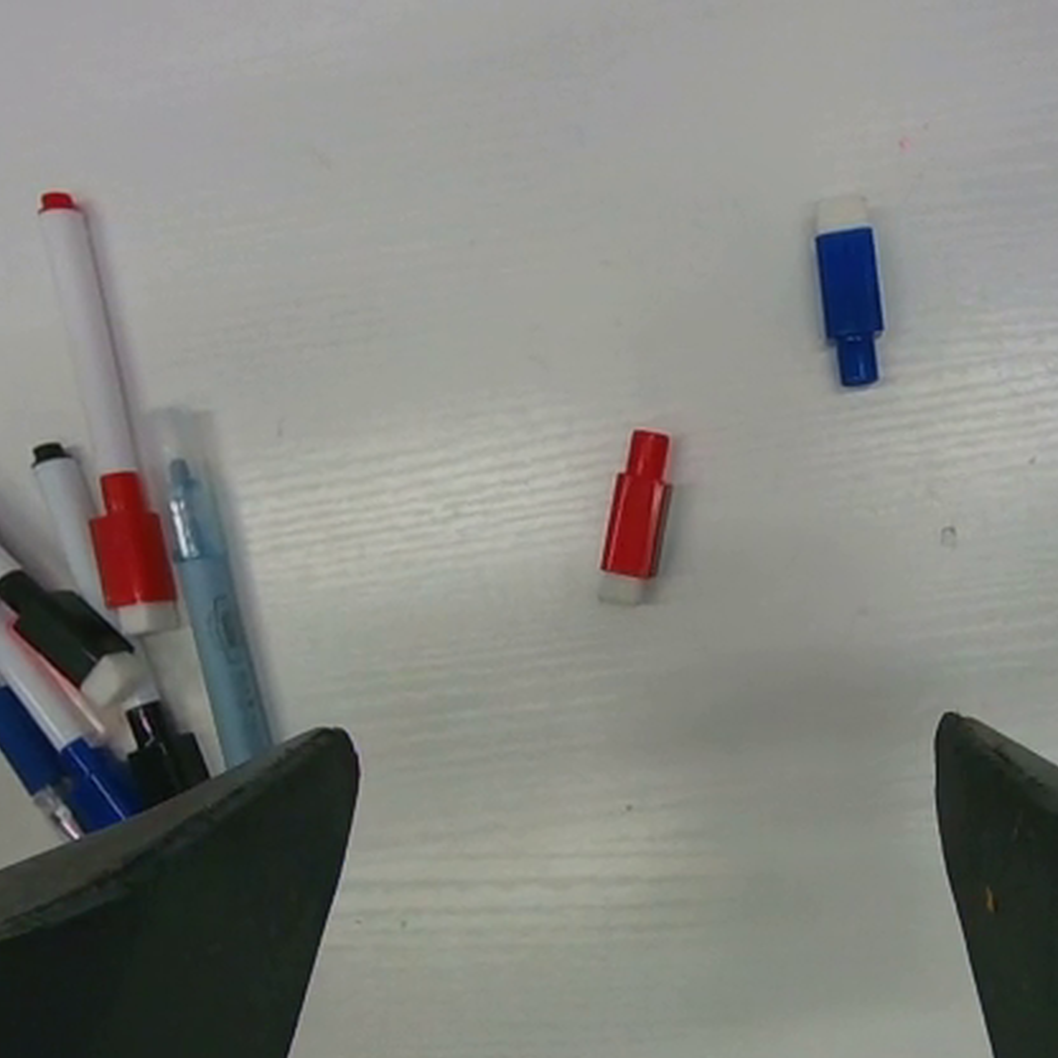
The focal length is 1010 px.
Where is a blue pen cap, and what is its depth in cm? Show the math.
Pixel: (850, 273)
Opposite edges: (840, 200), (861, 384)
Size in the image = √((861 - 840)² + (384 - 200)²) = 185 px
Real size ≈ 4.3 cm
Distance from the camera = focal length × real size / size in the image = 1010 × 4.3 / 185 = 23.5 cm
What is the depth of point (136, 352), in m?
0.25
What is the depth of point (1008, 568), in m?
0.23
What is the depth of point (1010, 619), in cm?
23.3
